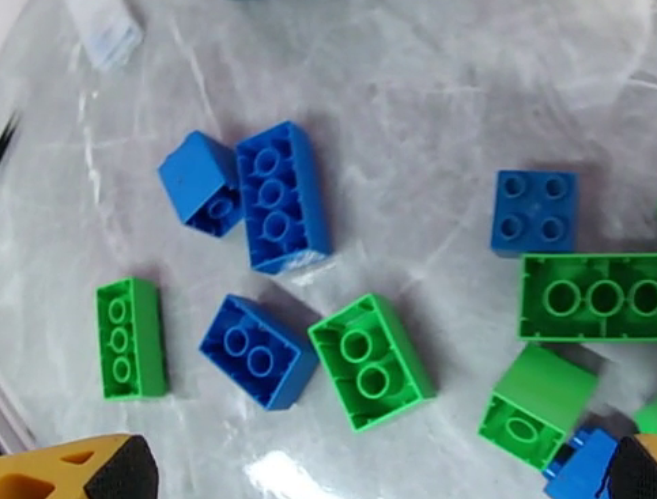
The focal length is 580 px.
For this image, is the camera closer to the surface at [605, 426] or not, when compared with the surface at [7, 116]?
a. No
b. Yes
b
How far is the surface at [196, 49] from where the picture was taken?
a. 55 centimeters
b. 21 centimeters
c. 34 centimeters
c
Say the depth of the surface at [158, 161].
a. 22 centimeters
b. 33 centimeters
b
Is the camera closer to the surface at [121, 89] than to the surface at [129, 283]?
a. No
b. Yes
a
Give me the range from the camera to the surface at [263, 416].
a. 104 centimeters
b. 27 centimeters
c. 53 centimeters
b
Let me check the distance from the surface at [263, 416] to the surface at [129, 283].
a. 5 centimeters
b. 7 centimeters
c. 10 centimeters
c
